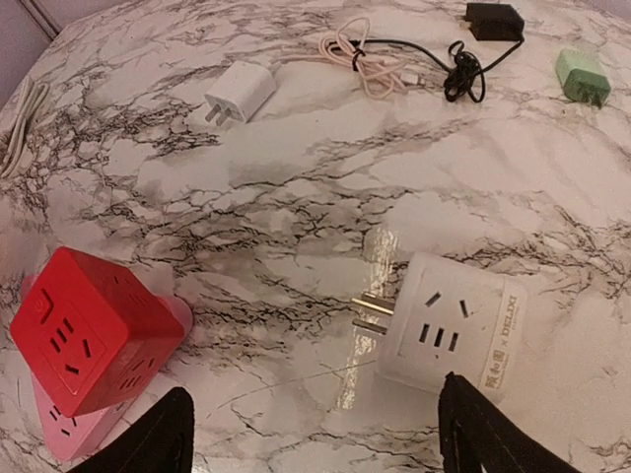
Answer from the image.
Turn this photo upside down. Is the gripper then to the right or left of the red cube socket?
left
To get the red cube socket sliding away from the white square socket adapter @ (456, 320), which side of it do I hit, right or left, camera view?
right
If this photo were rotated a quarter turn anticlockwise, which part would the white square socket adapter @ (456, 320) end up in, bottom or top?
top
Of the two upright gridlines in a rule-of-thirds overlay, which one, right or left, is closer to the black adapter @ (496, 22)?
right
